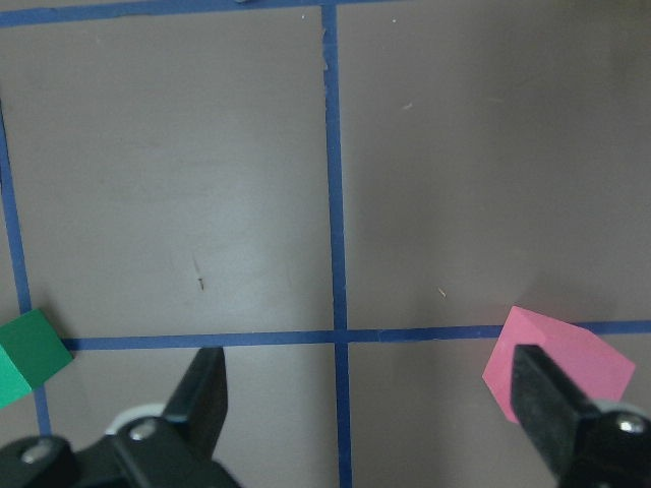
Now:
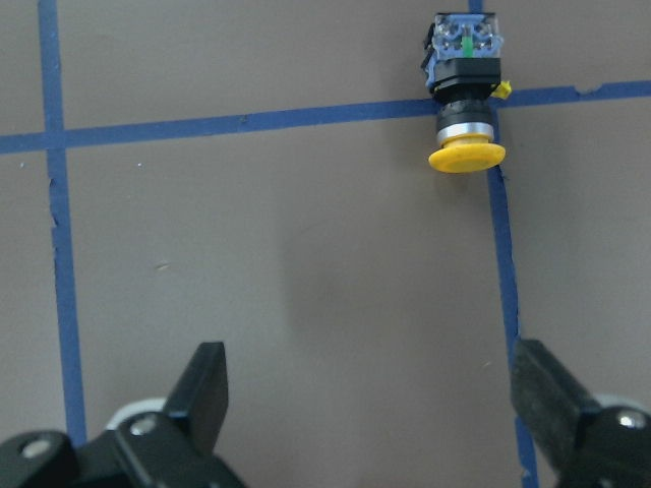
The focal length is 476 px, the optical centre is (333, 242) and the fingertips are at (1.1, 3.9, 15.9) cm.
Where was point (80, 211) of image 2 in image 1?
[346, 58]
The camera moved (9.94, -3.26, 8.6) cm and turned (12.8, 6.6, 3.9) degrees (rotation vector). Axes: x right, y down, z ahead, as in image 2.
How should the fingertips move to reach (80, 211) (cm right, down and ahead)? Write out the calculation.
In image 1: (346, 58)
Lens distortion: small
Corrected for the turn = (346, 58) rotated by (-12.8, -6.6, -3.9) degrees = (283, 173)
Disparity in x = 283 - 80 = 203 px
Pixels from centre = 283 - 333 = -50 px
Depth = (focal length * move right - pixels from centre * move ahead) / disparity = (476 * 9.94 - (-50) * 8.6) / 203 = (4731.44 - (-430)) / 203 = 5161.44 / 203 = 25.4 cm
Right of the camera = (x - centre x) * depth / focal length = (80 - 333) * 25.4 / 476 = -13.5 cm
Down from the camera = (y - centre y) * depth / focal length = (211 - 242) * 25.4 / 476 = -1.7 cm
Offset = (right, down, depth) - fingertips = (-13.5, -1.7, 25.4) - (1.1, 3.9, 15.9) = (-14.6, -5.6, 9.5) cm
Would closing now pinch that exact spot? no
